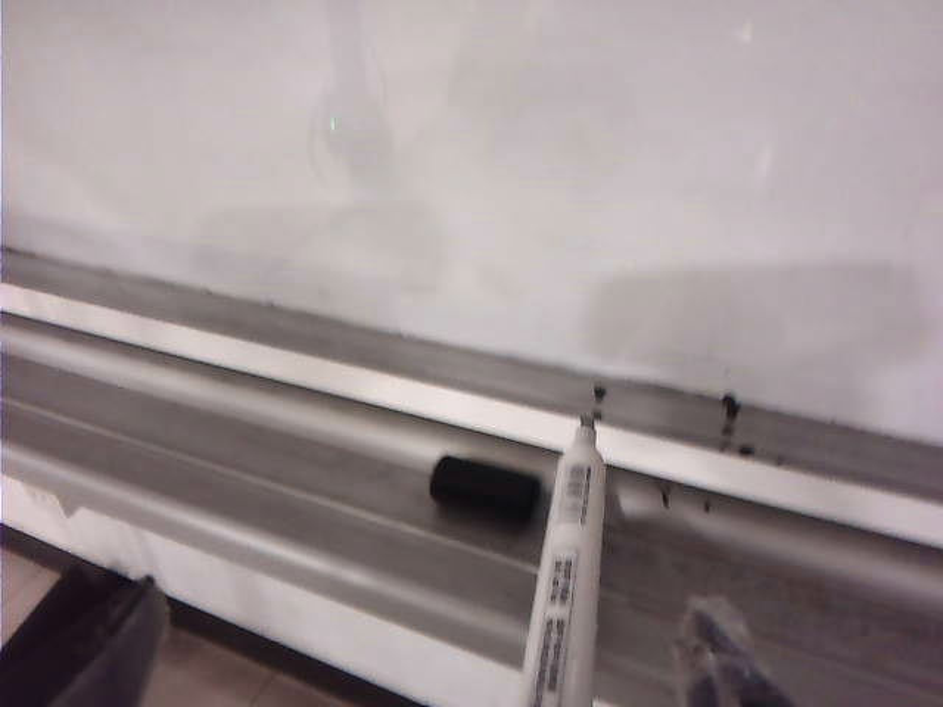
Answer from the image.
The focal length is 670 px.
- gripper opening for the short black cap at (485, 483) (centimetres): 1.3
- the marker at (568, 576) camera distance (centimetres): 15.9
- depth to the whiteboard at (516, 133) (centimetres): 16.6
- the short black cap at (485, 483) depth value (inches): 8.1
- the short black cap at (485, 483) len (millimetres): 33
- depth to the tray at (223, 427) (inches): 9.8
